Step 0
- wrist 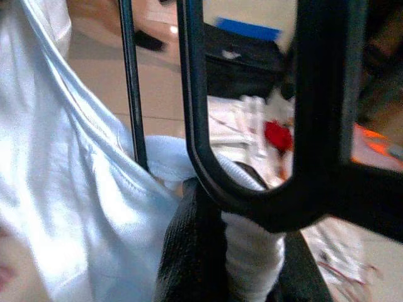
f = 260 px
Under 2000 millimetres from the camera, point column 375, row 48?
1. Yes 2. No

1. Yes

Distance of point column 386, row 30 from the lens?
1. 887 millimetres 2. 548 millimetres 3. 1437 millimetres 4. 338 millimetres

1. 887 millimetres

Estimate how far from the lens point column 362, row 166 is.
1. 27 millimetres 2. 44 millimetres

2. 44 millimetres

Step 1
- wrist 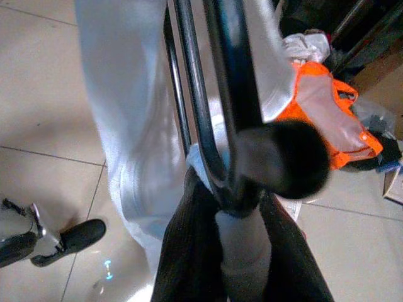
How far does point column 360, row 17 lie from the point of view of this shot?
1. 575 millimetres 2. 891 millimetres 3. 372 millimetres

2. 891 millimetres

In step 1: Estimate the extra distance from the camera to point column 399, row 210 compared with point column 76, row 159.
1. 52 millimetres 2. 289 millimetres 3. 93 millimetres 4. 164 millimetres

4. 164 millimetres

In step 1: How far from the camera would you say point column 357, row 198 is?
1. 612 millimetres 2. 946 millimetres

2. 946 millimetres

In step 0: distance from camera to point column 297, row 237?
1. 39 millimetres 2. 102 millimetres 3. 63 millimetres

3. 63 millimetres

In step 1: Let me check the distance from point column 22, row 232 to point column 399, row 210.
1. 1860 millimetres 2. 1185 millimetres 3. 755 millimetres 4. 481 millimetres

2. 1185 millimetres

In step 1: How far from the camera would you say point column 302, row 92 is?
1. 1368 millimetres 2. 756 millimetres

2. 756 millimetres

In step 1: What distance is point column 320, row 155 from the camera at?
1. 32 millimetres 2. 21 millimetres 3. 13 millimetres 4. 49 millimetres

4. 49 millimetres

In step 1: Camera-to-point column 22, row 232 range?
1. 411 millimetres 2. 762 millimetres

1. 411 millimetres

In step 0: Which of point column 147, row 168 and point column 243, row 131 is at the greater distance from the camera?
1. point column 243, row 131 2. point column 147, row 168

1. point column 243, row 131

